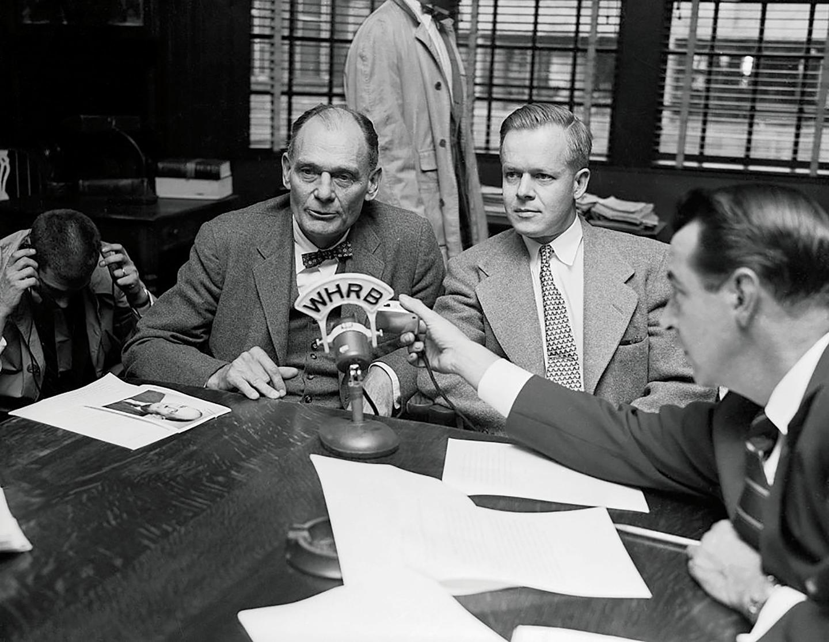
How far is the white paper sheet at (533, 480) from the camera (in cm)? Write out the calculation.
Opposite edges: (441, 474), (644, 495)
Real span across the line of sight ≈ 31.6 cm
Span in the image = √((644 − 441)² + (495 − 474)²) = 204 px
Focal length ≈ 900 px
Depth = focal length × real span ÷ span in the image = 900 × 31.6 ÷ 204 = 139.4 cm
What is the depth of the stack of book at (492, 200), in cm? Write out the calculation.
Opposite edges: (482, 185), (506, 220)
Real span across the line of sight ≈ 22.1 cm
Span in the image = √((506 − 482)² + (220 − 185)²) = 42 px
Depth = focal length × real span ÷ span in the image = 900 × 22.1 ÷ 42 = 473.6 cm
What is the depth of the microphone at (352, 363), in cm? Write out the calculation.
Opposite edges: (343, 273), (348, 458)
Real span across the line of sight ≈ 31.5 cm
Span in the image = √((348 − 343)² + (458 − 273)²) = 185 px
Depth = focal length × real span ÷ span in the image = 900 × 31.5 ÷ 185 = 153.2 cm
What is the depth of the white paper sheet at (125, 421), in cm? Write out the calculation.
Opposite edges: (10, 413), (230, 409)
Real span across the line of sight ≈ 39.3 cm
Span in the image = √((230 − 10)² + (413 − 409)²) = 220 px
Depth = focal length × real span ÷ span in the image = 900 × 39.3 ÷ 220 = 160.8 cm
